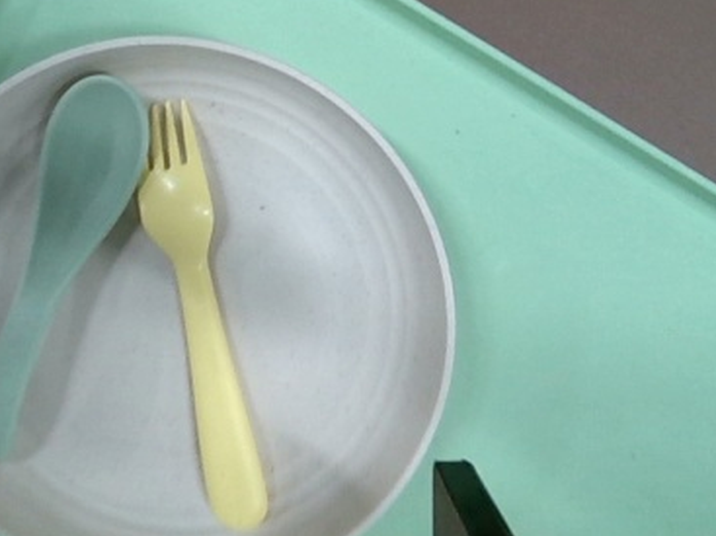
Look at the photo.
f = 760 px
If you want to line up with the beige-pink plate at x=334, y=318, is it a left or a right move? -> Right.
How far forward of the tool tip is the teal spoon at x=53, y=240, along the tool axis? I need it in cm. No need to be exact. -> 10 cm.
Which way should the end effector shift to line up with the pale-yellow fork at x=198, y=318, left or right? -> Left.
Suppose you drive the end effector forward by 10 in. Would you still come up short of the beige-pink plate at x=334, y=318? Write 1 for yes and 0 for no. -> 0
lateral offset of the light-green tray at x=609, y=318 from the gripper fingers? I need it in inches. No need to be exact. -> Right by 5 in.
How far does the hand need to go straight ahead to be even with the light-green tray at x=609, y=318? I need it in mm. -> 108 mm.
